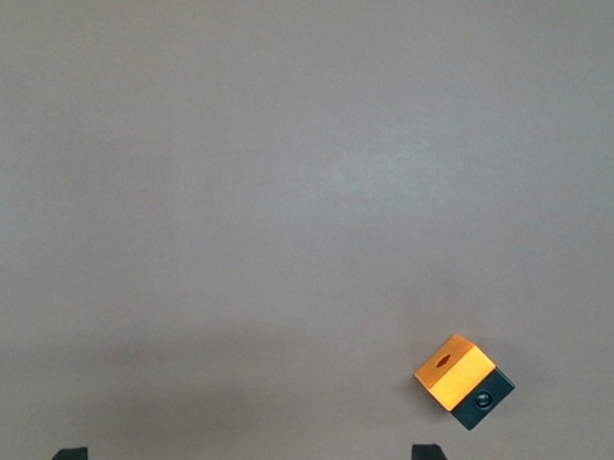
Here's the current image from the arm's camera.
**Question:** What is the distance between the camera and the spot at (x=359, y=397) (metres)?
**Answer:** Roughly 0.660 metres

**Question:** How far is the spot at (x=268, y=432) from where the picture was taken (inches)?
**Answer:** Roughly 25.9 inches

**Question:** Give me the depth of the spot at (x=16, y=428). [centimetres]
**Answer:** Roughly 64.9 centimetres

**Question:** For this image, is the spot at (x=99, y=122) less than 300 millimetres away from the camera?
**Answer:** No

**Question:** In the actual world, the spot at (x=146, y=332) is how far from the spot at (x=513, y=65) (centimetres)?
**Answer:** Roughly 54.7 centimetres

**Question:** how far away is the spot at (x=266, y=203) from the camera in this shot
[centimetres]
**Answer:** Roughly 66.1 centimetres

